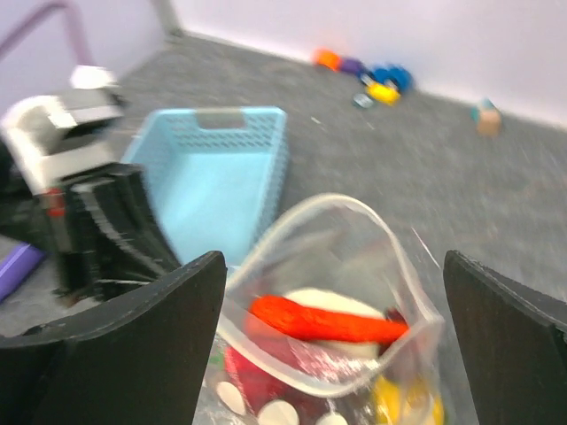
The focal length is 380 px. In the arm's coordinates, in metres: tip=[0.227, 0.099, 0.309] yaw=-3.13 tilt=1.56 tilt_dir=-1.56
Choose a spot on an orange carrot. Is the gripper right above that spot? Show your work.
Orange carrot: pixel (310, 323)
Going straight down, the gripper lands at: (352, 378)
Error right in the image ≈ -0.034 m
Error up in the image ≈ 0.045 m
Image right, in the arm's axes = (cos(yaw), sin(yaw)) = (cos(-3.13), sin(-3.13)) = (-1.000, -0.012)
Image up, in the arm's axes = (-sin(yaw), cos(yaw)) = (0.012, -1.000)
Move = error right * image right + error up * image up = -0.034 * (-1.000, -0.012) + 0.045 * (0.012, -1.000) = (0.035, -0.045) m
Target = tip + move = (0.227, 0.099) + (0.035, -0.045) = (0.262, 0.054) m
Length of the move = sqrt(0.035^2 + (-0.045)^2) = 0.057 m
Lined up (within 0.02 m)? 0.057 >= 0.02, so no
